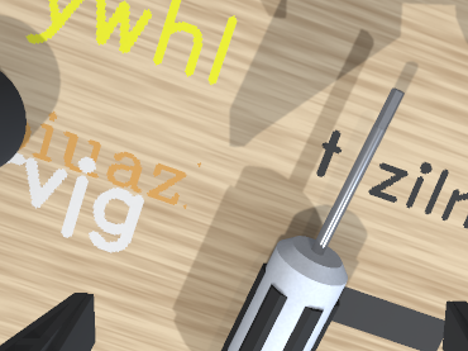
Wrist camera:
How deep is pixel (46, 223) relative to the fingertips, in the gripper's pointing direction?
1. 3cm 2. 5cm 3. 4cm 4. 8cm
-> 2
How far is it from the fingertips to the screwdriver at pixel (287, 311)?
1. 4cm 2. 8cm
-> 1
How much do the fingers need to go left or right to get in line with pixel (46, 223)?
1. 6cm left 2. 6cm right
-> 1
